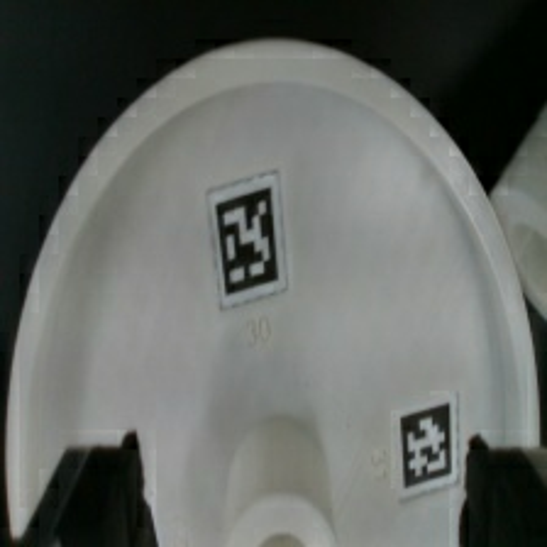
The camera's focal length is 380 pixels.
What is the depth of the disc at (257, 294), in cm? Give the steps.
Actual span ~ 16.5 cm
Opposite edges: (30, 294), (518, 294)
Apparent span = 518 - 30 = 488 px
Distance from the camera = focal length * actual span / apparent span = 380 * 16.5 / 488 = 12.8 cm
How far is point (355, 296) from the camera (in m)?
0.144
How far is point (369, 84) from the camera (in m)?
0.119
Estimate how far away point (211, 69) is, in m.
0.119
